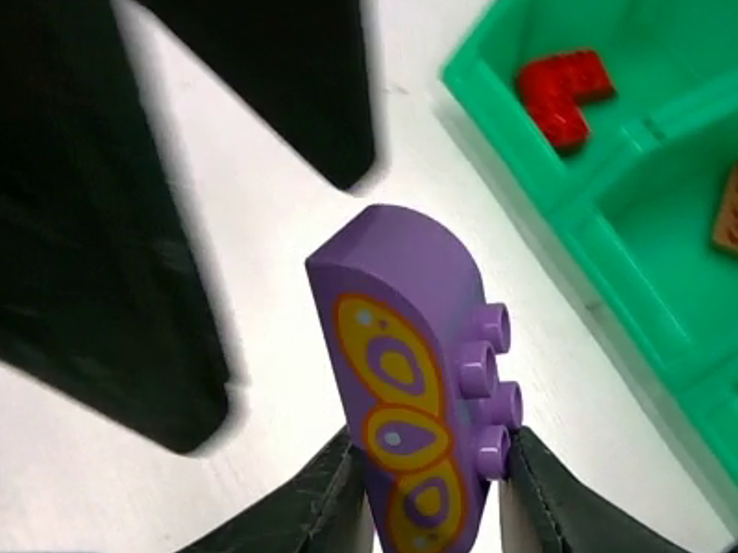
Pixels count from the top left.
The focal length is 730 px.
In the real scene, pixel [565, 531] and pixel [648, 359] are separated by 320 mm, point to point.
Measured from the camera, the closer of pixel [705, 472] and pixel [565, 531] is pixel [565, 531].
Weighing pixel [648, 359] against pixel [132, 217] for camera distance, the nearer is pixel [132, 217].
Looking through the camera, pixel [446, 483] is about 118 mm away.
